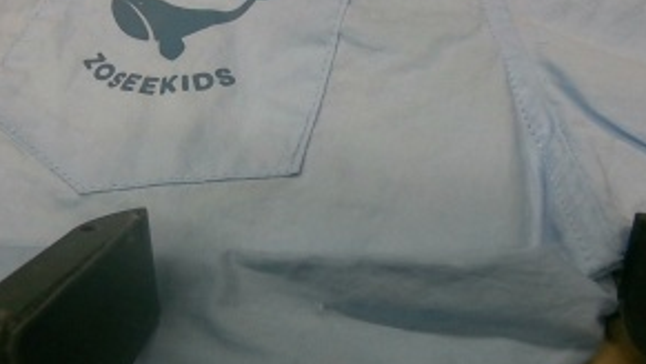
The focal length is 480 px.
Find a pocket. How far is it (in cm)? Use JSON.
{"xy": [172, 63], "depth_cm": 16.5}
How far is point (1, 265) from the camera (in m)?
0.115
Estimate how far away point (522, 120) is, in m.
0.137
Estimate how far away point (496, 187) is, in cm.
12.1
